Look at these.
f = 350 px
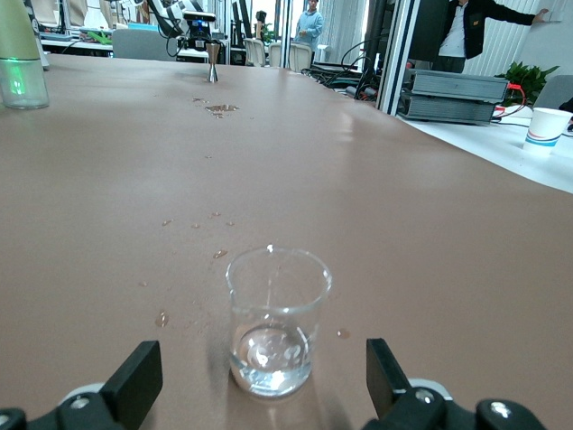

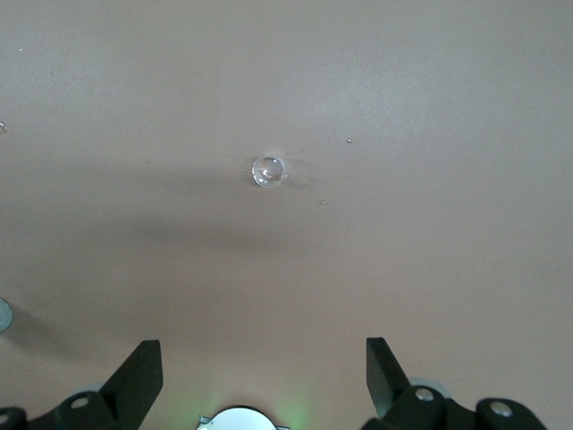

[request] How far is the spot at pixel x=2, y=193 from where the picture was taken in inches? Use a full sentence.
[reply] As far as I can tell, the spot at pixel x=2, y=193 is 24.7 inches from the camera.
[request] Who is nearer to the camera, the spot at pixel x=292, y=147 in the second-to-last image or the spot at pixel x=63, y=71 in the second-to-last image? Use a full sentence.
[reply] The nearer to the camera, of the spot at pixel x=292, y=147 in the second-to-last image and the spot at pixel x=63, y=71 in the second-to-last image, is the spot at pixel x=292, y=147 in the second-to-last image.
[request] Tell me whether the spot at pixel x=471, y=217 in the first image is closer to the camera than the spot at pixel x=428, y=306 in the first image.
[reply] No
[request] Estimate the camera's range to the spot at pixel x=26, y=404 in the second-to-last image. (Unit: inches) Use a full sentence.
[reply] Seen from the camera, the spot at pixel x=26, y=404 in the second-to-last image lies at a depth of 6.4 inches.
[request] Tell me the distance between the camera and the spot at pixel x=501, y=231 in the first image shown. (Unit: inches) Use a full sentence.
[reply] The estimated depth of the spot at pixel x=501, y=231 in the first image shown from the camera is 14.2 inches.
